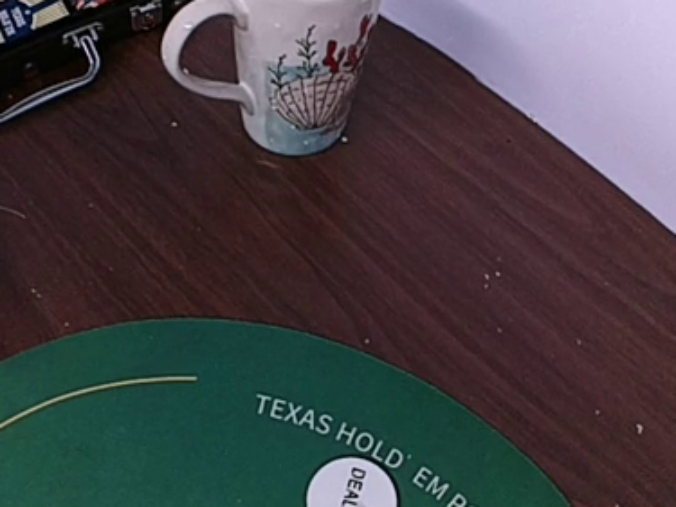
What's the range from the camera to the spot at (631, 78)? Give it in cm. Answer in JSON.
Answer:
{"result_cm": 39.5}
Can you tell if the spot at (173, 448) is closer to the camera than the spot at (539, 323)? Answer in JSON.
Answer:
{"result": true}
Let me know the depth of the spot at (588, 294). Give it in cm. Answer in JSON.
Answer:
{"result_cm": 38.9}
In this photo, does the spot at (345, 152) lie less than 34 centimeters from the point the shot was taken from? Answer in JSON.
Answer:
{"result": false}
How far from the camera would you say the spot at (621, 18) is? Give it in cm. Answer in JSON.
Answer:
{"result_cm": 37.5}
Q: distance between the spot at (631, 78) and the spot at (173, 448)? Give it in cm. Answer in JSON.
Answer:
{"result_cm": 38.7}
